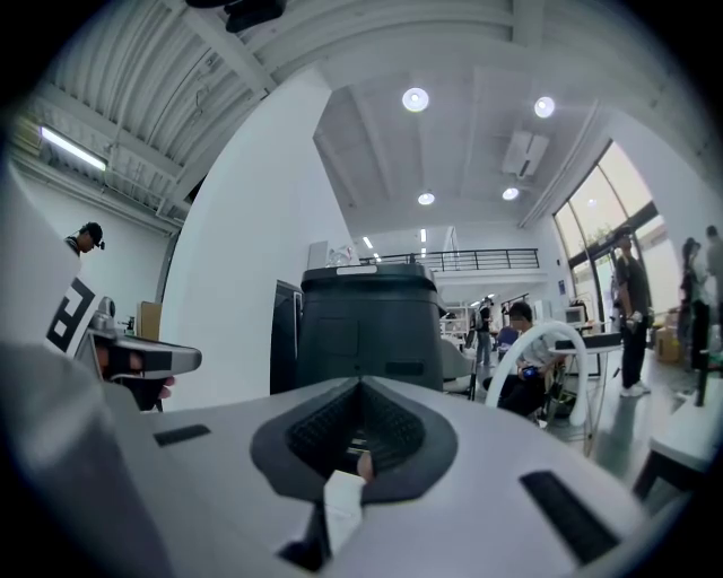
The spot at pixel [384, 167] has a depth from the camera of 14.1 feet.
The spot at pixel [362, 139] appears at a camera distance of 11.9 feet.
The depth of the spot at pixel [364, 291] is 1.8 feet.
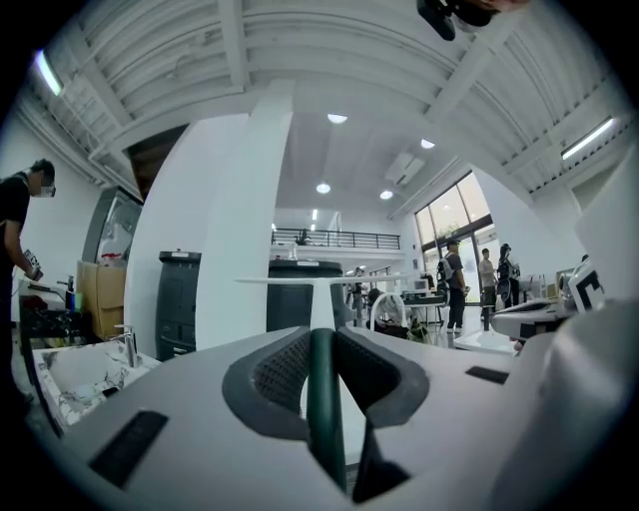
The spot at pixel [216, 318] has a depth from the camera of 1.4 feet.
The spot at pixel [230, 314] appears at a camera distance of 1.5 feet.
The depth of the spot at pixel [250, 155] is 2.0 feet.
